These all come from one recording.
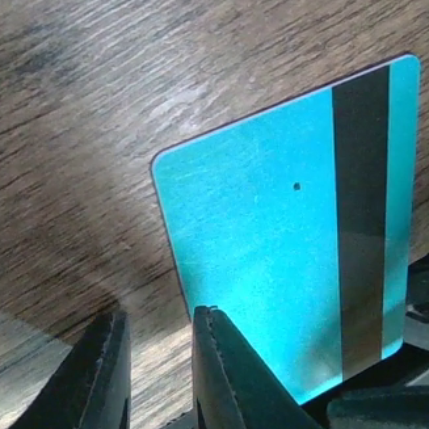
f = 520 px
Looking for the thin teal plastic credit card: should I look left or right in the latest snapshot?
Right

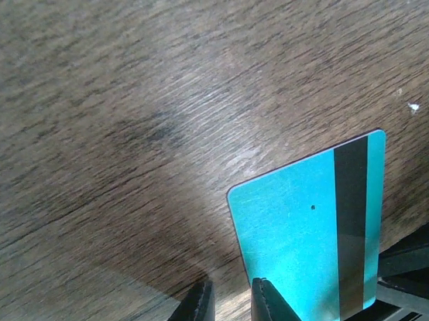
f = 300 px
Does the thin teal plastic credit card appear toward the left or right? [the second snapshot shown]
Right

